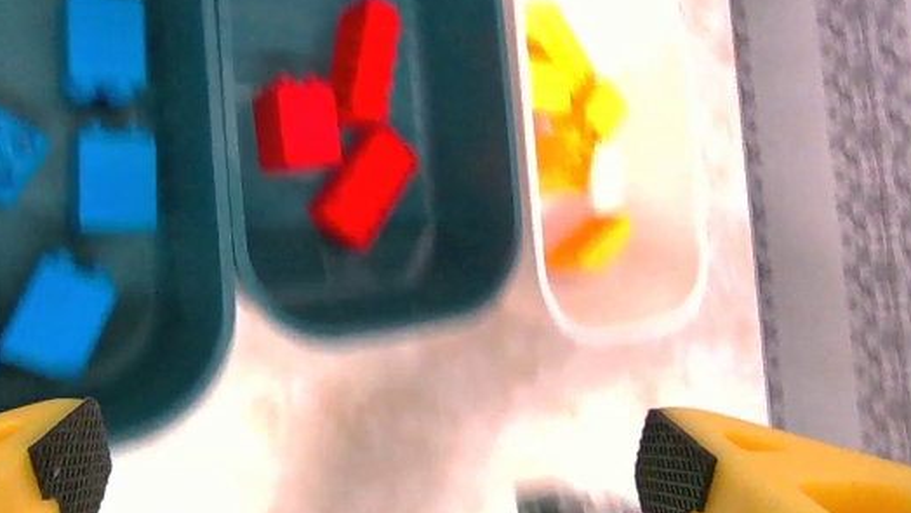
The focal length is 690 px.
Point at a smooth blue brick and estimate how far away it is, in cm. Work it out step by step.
Location: (106, 26)
Edge pixels: (66, 44), (144, 46)
Span in the image = √((144 - 66)² + (46 - 44)²) = 78 px
Physical span ≈ 3.2 cm
Depth = focal length × physical span / span in the image = 690 × 3.2 / 78 = 28.3 cm
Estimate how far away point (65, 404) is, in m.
0.086
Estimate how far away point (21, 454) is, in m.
0.074
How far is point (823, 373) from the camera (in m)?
0.638
